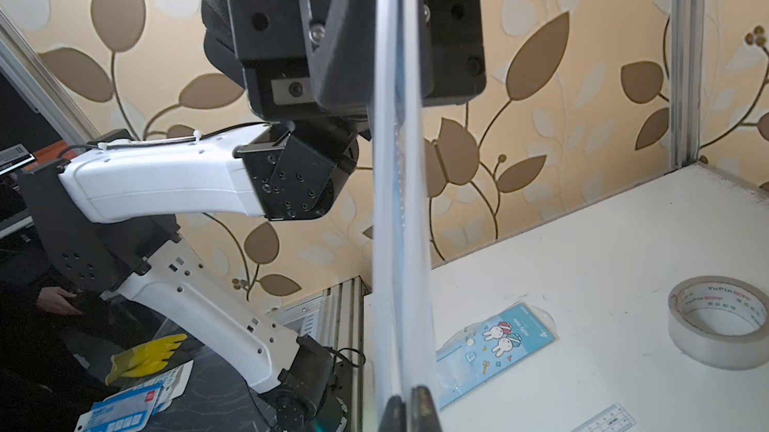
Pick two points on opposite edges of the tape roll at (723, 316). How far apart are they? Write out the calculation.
Real span ≈ 10.1 cm
Edge pixels: (723, 277), (723, 368)
Span in the image = 368 - 277 = 91 px
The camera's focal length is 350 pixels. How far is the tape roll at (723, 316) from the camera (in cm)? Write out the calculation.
Distance from the camera = focal length × real span / span in the image = 350 × 10.1 / 91 = 38.8 cm
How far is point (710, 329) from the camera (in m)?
0.425
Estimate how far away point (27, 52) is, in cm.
55.4
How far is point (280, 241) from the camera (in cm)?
75.9
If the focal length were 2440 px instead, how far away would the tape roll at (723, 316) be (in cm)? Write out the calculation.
Distance from the camera = focal length × real span / span in the image = 2440 × 10.1 / 91 = 270.8 cm
